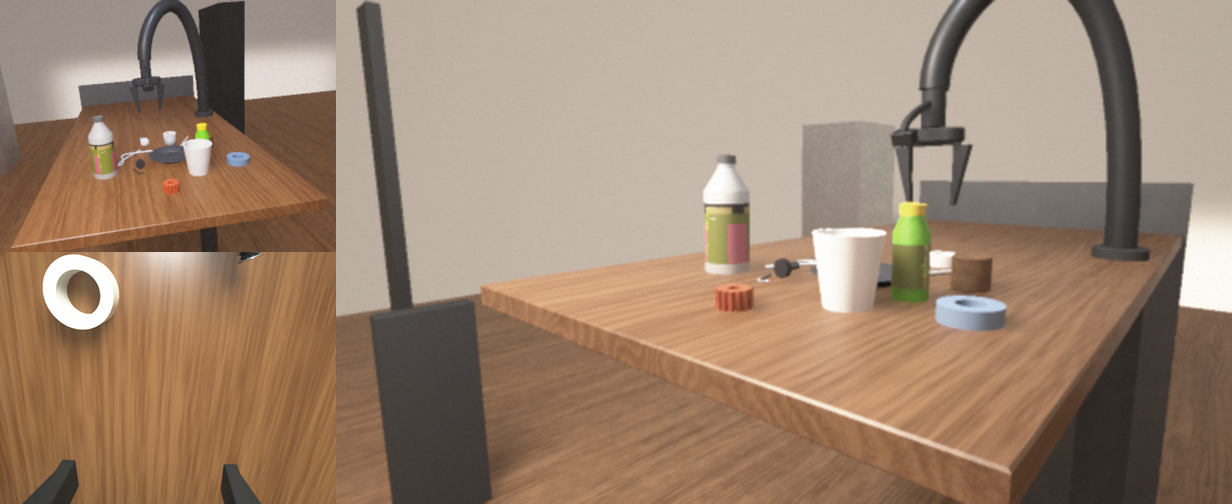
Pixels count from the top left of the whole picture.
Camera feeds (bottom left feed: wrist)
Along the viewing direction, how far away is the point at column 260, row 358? 8.0 in
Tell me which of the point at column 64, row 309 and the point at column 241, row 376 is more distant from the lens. the point at column 241, row 376
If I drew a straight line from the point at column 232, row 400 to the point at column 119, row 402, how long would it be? 4.0 in
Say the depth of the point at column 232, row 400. 8.5 in
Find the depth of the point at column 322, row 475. 9.6 in
